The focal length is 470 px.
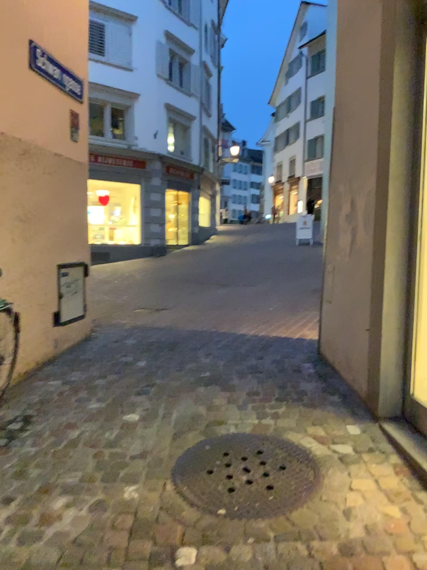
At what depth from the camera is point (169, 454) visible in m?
2.42

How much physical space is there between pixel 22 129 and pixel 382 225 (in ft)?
8.55

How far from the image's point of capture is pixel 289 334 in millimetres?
4488

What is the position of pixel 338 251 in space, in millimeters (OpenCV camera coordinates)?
(874, -189, 3307)

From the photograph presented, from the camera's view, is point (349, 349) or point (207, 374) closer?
point (349, 349)

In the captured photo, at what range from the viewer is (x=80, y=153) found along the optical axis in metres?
4.52

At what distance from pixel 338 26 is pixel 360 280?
1643 mm

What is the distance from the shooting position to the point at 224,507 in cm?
199

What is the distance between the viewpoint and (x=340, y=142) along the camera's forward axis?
318cm

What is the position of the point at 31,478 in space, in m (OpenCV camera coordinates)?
(-0.84, 0.92, 2.19)

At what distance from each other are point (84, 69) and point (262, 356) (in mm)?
3278

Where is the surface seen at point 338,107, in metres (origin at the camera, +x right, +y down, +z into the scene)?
(0.82, -1.13, 3.12)

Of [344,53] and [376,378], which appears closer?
[376,378]

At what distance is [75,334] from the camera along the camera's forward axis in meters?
4.48

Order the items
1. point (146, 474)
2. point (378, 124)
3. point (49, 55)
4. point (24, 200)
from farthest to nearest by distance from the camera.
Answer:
point (49, 55)
point (24, 200)
point (378, 124)
point (146, 474)

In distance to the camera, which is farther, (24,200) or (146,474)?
(24,200)

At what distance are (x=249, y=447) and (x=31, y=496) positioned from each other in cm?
106

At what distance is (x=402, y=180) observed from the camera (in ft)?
8.33

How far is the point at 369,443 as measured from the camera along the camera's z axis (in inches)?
97.0

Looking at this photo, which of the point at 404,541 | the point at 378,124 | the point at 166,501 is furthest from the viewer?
the point at 378,124

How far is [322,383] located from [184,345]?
1.47 meters

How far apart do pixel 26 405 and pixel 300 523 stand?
1.89 meters

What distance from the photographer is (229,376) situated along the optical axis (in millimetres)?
3471
